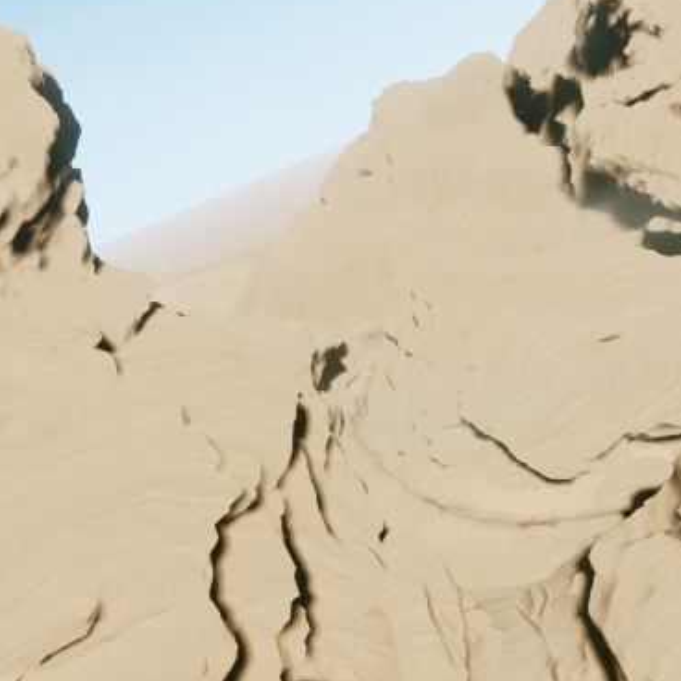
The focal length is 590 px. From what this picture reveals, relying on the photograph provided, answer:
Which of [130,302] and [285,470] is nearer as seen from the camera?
[285,470]

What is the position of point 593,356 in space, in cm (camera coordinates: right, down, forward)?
(1822, 71, 4644)

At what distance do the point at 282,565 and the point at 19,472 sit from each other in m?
12.0

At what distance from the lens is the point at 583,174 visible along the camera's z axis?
239 feet

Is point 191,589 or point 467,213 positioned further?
point 467,213

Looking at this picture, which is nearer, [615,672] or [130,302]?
[615,672]

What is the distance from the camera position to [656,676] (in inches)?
980

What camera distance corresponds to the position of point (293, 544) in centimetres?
3005

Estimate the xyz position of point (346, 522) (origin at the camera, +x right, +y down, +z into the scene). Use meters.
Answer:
(0.10, 9.38, 33.83)

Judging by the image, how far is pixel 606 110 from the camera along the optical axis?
6586cm

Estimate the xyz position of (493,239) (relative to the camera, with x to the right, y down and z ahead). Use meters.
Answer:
(19.58, -13.64, 78.72)

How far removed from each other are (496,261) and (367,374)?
20.6 m

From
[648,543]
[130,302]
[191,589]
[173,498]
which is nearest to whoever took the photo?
[191,589]

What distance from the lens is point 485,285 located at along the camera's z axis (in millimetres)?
52750

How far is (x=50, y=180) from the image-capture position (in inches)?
1221

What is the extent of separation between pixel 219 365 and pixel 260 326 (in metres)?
29.3

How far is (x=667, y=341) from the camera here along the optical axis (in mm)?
45557

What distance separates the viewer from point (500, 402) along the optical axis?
46.7 metres

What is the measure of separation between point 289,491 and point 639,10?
6014 centimetres

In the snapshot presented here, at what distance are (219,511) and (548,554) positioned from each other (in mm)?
22947

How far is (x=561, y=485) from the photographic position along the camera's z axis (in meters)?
43.8

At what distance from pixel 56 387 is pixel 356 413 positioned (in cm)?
3840

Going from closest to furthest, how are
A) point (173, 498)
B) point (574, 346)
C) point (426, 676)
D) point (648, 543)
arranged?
point (173, 498) < point (426, 676) < point (648, 543) < point (574, 346)
